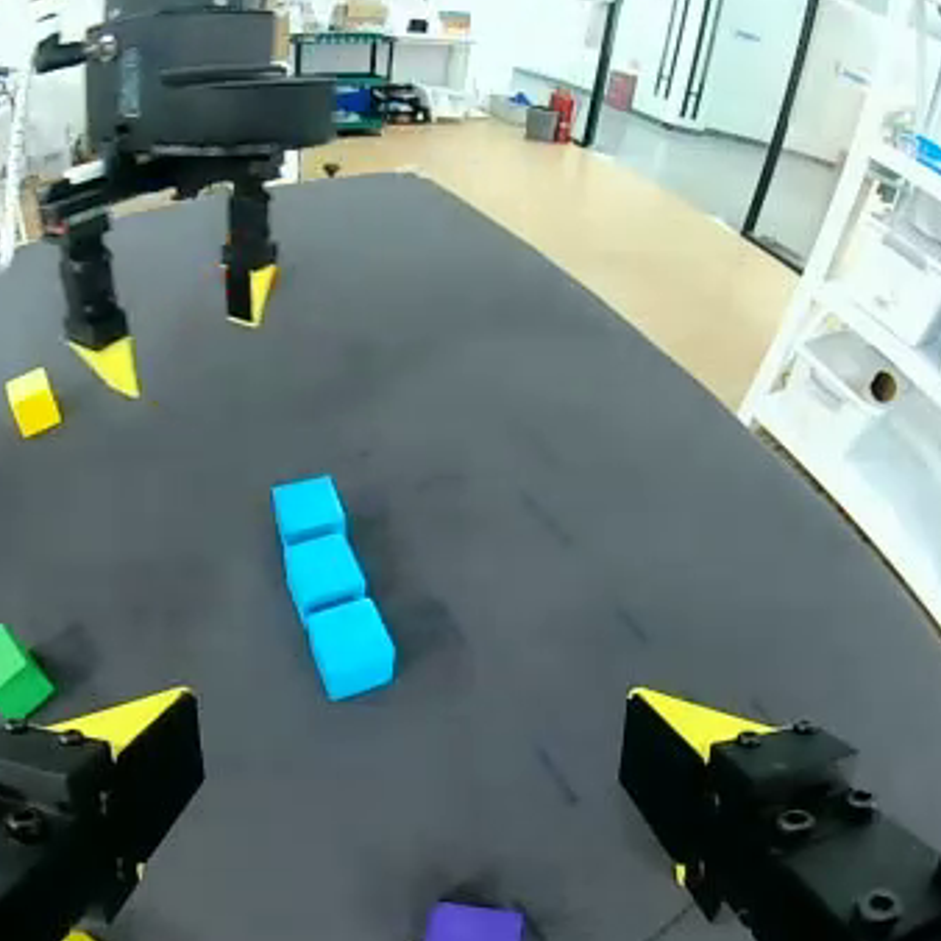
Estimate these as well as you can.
| the green cube located at (9, 680) camera depth (cm) | 20 |
| width (the small blue cube located at (349, 638)) (cm) | 3 |
| the yellow cube located at (29, 393) vs the small blue cube located at (349, 638) nearer | small blue cube |
